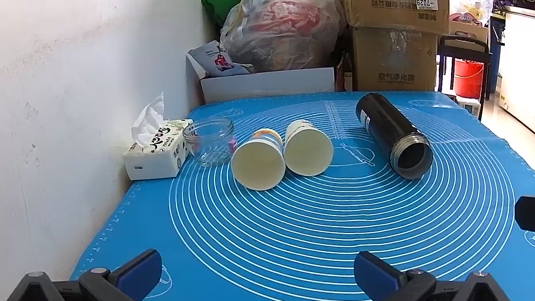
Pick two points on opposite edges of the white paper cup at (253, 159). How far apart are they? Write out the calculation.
Physical size ~ 6.7 cm
Edge pixels: (230, 162), (283, 157)
Size in the image = sqrt((283 - 230)**2 + (162 - 157)**2) = 53 px
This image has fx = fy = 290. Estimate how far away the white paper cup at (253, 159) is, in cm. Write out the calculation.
Depth = focal length * physical size / size in the image = 290 * 6.7 / 53 = 36.7 cm
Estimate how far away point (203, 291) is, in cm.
25.8
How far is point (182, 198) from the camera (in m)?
0.395
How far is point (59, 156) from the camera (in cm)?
30.8
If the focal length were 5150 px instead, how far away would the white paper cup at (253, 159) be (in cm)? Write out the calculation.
Depth = focal length * physical size / size in the image = 5150 * 6.7 / 53 = 651.0 cm
